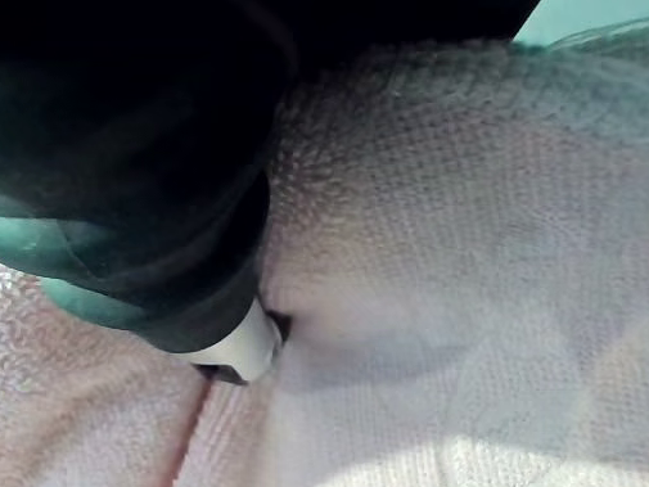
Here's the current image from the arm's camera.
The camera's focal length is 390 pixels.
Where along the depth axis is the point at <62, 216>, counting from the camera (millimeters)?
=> Around 50 millimeters.
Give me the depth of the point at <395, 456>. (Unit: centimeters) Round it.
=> Around 10 centimeters.
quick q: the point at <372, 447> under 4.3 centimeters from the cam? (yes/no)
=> No.
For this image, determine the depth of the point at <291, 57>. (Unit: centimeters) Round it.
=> Around 7 centimeters.
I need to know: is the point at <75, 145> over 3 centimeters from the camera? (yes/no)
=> Yes.
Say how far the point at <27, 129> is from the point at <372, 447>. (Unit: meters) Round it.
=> Around 0.10 meters.
